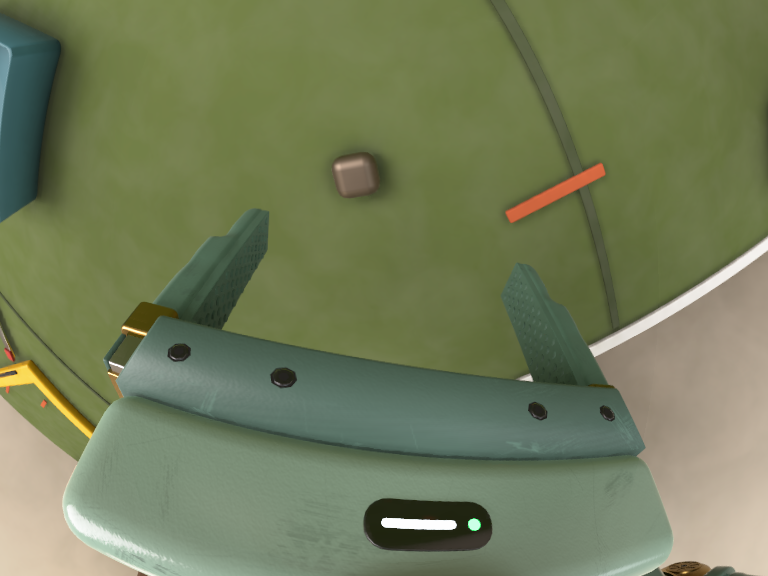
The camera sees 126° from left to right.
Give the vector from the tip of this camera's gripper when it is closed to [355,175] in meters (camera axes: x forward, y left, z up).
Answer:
(0.046, 0.021, 0.052)

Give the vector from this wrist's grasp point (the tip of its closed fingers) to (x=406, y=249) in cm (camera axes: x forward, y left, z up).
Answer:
(9.2, -1.2, 1.2)

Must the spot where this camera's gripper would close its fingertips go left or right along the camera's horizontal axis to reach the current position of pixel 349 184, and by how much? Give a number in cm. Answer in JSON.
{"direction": "left", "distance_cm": 2.5}

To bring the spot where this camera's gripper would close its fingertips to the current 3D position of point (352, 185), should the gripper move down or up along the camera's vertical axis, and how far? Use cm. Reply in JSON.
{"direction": "up", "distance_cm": 4.7}

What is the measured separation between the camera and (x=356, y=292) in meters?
0.27

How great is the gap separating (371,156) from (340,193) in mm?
30

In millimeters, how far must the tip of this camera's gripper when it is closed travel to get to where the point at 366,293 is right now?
118

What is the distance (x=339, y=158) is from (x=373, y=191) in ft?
0.10

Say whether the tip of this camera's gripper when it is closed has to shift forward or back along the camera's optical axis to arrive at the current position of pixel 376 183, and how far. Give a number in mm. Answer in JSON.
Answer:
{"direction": "forward", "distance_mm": 52}

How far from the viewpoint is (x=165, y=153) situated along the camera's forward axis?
0.20 m

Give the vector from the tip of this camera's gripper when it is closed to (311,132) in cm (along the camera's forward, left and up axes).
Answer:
(4.6, 4.9, 8.1)

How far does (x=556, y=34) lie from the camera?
0.15 meters

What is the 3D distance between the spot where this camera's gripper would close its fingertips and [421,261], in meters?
0.10

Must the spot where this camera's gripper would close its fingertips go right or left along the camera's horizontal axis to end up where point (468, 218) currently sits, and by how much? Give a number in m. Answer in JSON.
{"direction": "right", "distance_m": 0.053}

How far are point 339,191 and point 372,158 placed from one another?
29mm

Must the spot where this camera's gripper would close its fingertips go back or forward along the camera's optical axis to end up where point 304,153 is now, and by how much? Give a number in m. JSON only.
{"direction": "forward", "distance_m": 0.054}

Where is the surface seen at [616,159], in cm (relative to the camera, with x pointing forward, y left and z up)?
(19.6, -16.3, 9.0)

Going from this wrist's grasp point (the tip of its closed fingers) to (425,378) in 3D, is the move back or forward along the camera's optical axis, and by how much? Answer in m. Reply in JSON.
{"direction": "back", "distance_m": 0.086}

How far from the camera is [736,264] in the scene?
228 mm

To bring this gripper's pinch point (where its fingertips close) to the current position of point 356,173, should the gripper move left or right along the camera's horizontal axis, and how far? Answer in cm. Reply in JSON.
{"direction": "left", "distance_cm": 2.0}
